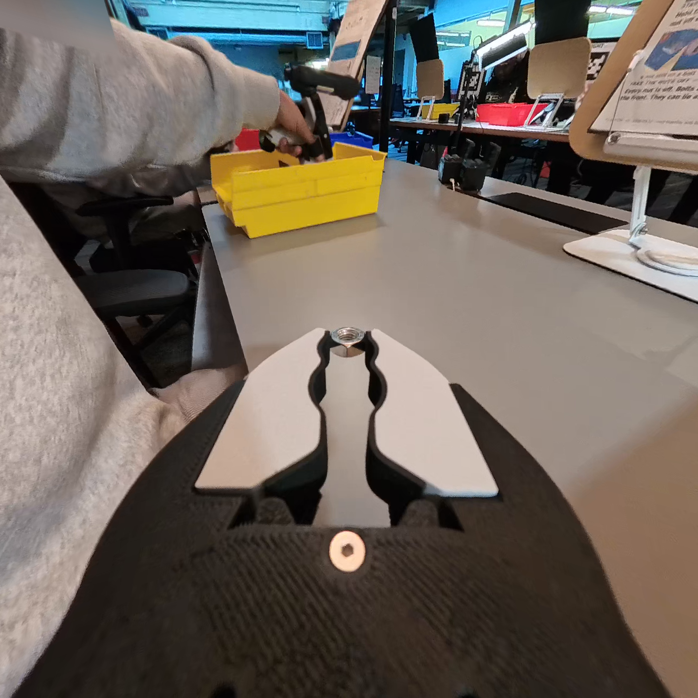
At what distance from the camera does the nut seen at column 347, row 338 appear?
Somewhere near 14.1 centimetres.
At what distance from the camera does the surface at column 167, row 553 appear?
Somewhere near 5.3 centimetres.
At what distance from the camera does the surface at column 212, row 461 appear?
Somewhere near 7.0 centimetres.
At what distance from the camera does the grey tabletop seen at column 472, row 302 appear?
Somewhere near 34.7 centimetres.
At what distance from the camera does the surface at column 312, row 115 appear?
Somewhere near 52.1 centimetres.
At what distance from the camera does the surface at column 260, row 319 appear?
Somewhere near 33.2 centimetres.
